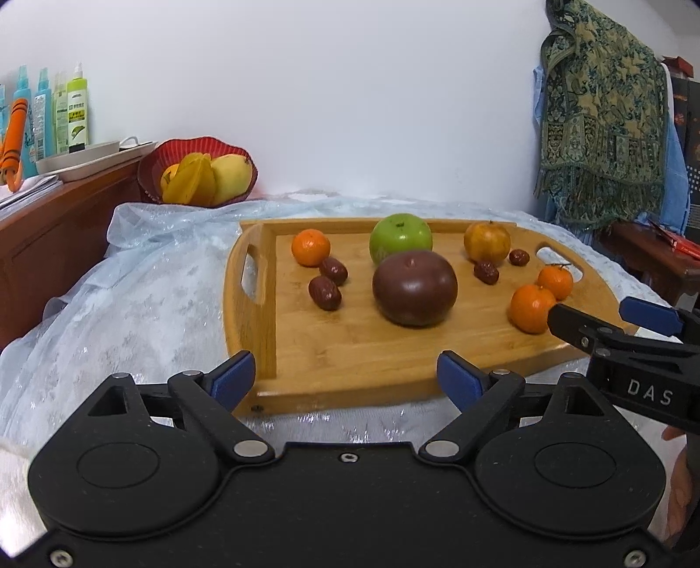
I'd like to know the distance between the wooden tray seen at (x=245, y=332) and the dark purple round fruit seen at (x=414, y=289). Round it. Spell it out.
twelve centimetres

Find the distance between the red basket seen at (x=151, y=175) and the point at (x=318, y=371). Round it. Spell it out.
forty-eight centimetres

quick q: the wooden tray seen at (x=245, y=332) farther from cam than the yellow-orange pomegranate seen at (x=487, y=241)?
no

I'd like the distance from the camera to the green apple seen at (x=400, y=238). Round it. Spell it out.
twenty-eight centimetres

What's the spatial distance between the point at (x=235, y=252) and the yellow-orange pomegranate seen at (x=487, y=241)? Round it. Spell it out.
twenty-five centimetres

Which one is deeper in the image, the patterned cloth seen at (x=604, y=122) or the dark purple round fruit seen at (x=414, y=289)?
the patterned cloth

